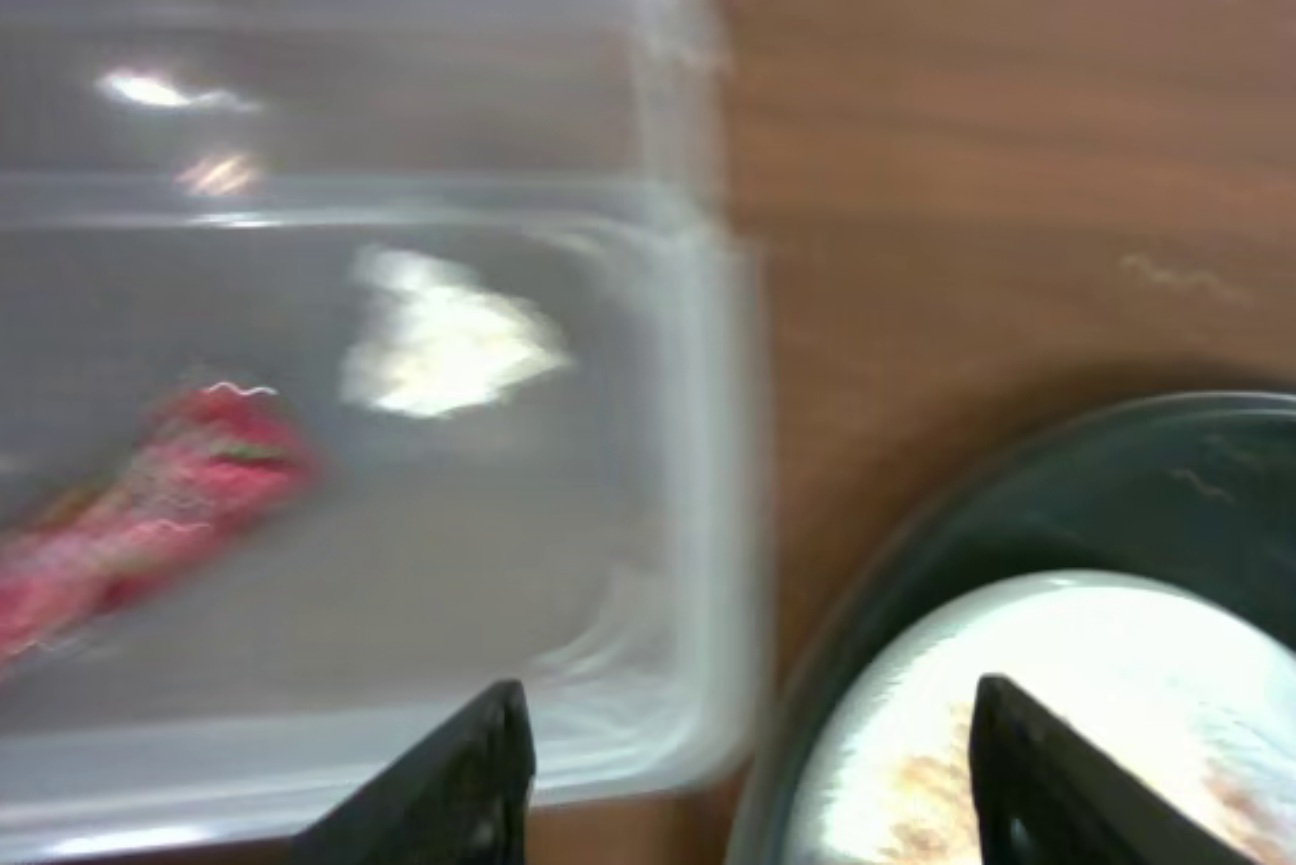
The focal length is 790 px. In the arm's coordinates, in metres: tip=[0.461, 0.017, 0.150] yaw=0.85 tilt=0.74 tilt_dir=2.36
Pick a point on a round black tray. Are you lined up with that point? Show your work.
Round black tray: at (1294, 503)
Going straight down, the gripper lands at: (726, 691)
Gap right in the image ≈ 0.195 m
Gap up in the image ≈ 0.062 m
Image right, in the arm's axes = (cos(yaw), sin(yaw)) = (cos(0.85), sin(0.85)) = (0.660, 0.751)
Image up, in the arm's axes = (-sin(yaw), cos(yaw)) = (-0.751, 0.660)
Move = gap right * image right + gap up * image up = 0.195 * (0.660, 0.751) + 0.062 * (-0.751, 0.660) = (0.082, 0.187) m
Target = tip + move = (0.461, 0.017) + (0.082, 0.187) = (0.543, 0.204) m
Length of the move = sqrt(0.082^2 + 0.187^2) = 0.204 m
Lined up (within 0.02 m)? 0.204 >= 0.02, so no
